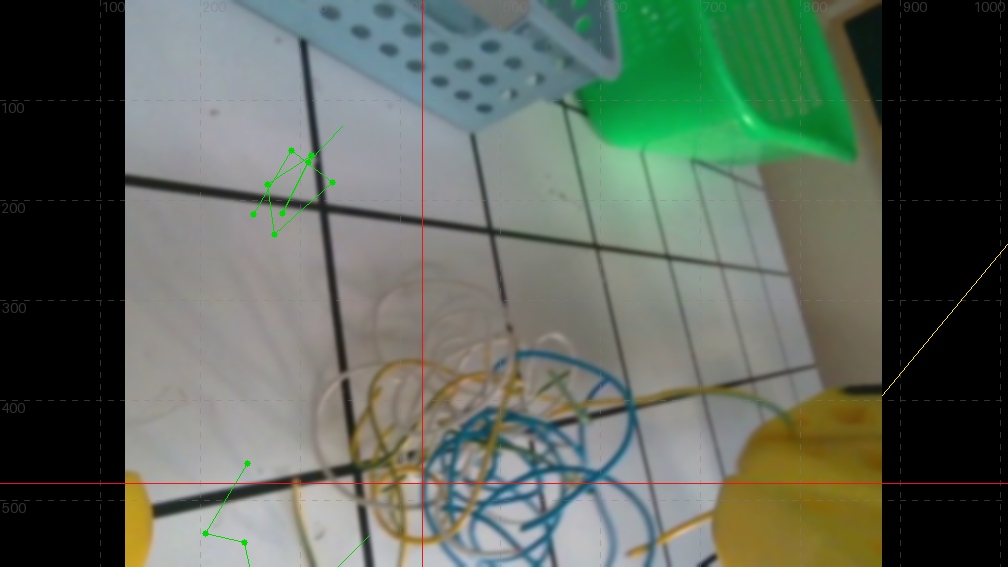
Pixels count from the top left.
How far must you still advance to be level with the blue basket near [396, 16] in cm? Something like 17.8 centimeters.
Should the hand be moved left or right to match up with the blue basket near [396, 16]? The answer is left.
